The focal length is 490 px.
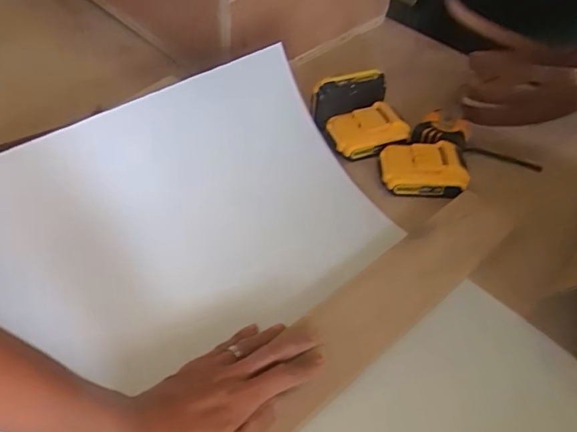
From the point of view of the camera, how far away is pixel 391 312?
0.524 m

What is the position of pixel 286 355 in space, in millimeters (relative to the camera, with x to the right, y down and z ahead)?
(-2, 128, 449)

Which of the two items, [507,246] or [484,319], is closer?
[484,319]

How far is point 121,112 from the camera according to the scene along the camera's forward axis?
515mm

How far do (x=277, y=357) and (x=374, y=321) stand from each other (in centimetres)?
12.6

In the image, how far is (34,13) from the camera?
938mm

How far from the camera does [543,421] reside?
477mm

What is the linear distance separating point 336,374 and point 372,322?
0.070m

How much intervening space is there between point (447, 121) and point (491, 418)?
39.5 centimetres

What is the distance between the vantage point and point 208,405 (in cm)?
39.8

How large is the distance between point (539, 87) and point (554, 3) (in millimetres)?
490

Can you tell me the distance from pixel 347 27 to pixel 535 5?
1.464ft

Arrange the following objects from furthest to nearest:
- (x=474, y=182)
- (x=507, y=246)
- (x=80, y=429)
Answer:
(x=474, y=182) > (x=507, y=246) > (x=80, y=429)

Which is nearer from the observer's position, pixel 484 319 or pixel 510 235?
pixel 484 319

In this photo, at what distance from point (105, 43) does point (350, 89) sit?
0.479m

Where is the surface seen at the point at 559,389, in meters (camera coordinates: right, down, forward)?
(0.268, 0.172, 0.486)

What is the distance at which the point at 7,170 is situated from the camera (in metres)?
0.468

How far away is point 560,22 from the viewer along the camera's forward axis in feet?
3.404

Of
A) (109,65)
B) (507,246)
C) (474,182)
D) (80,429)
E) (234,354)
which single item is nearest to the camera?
(80,429)

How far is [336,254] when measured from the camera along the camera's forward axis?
1.970 ft

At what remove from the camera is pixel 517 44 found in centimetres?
76.2

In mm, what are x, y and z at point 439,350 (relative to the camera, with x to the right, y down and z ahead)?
(158, 141, 514)

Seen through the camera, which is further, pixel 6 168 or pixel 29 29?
pixel 29 29
